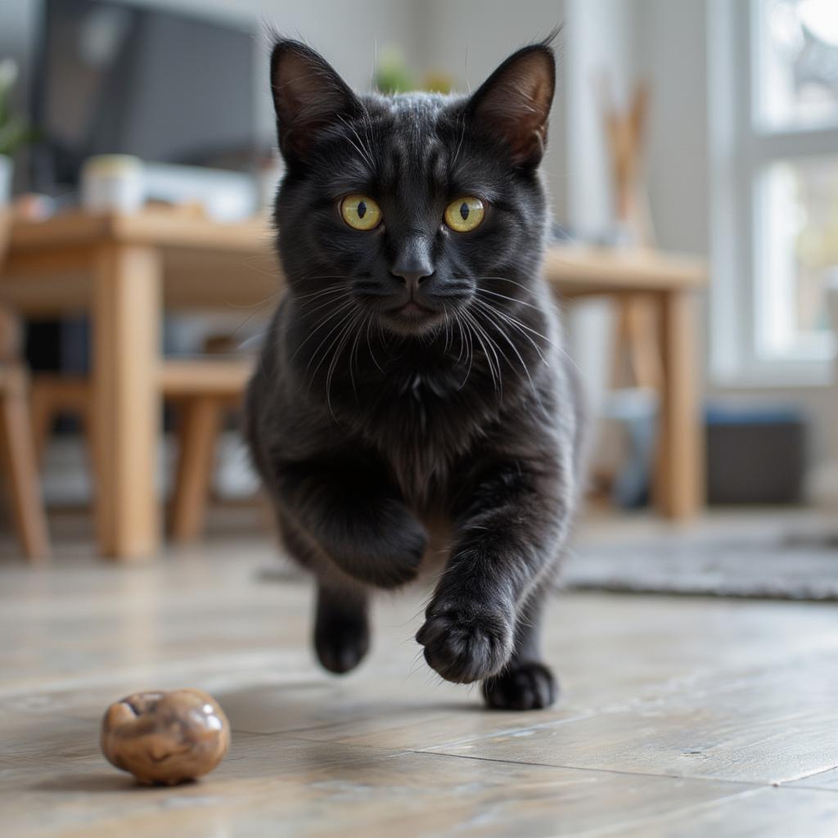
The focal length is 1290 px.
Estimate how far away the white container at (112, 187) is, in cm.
327.5
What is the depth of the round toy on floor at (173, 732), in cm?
95.0
